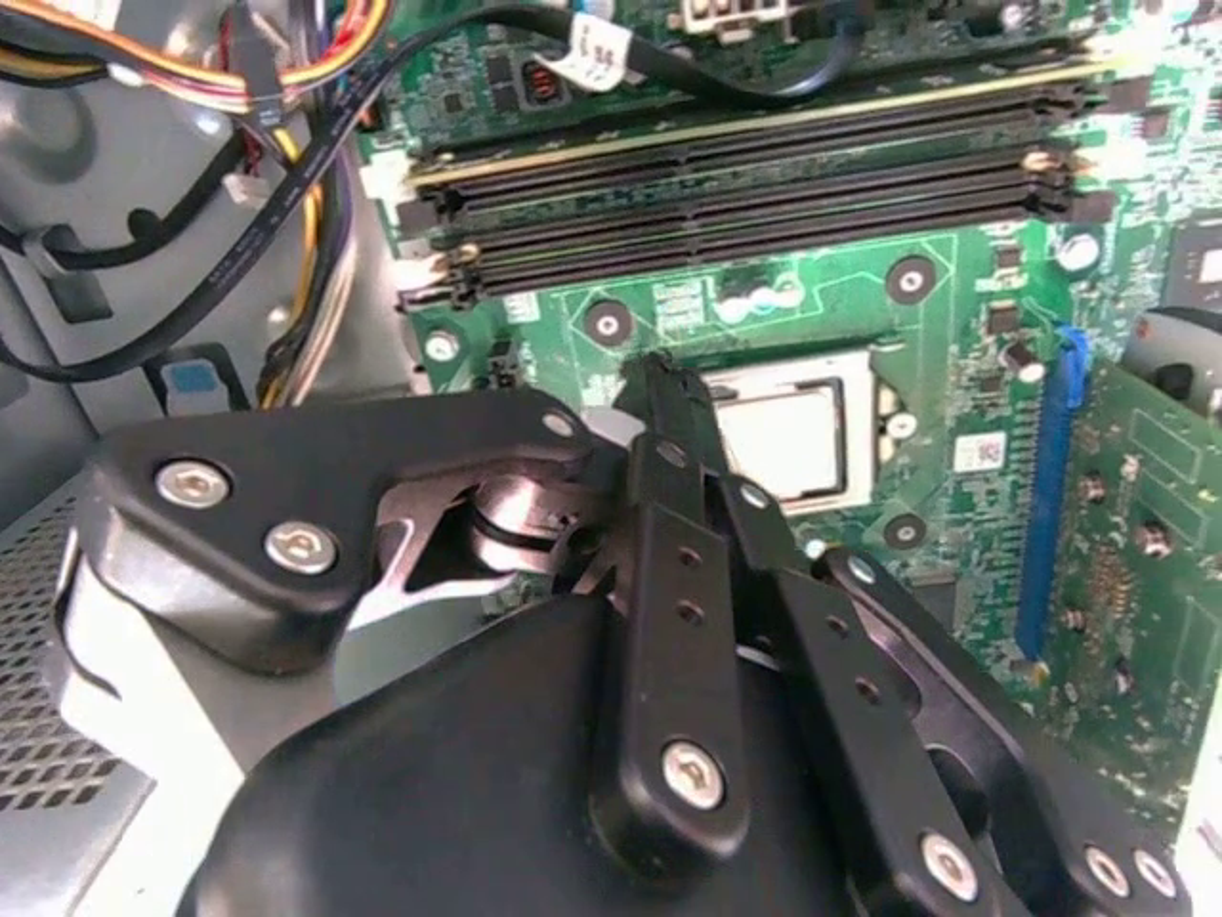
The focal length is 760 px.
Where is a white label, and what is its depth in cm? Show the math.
Location: (982, 449)
Edges: (955, 452), (1005, 452)
Apparent size = 1005 − 955 = 50 px
Actual size ≈ 1.4 cm
Distance from the camera = focal length × actual size ÷ apparent size = 760 × 1.4 ÷ 50 = 21.3 cm
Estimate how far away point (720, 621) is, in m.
0.085
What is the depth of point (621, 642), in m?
0.078
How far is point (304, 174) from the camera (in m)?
0.165
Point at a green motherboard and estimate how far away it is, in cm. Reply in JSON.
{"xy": [999, 186], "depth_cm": 16.9}
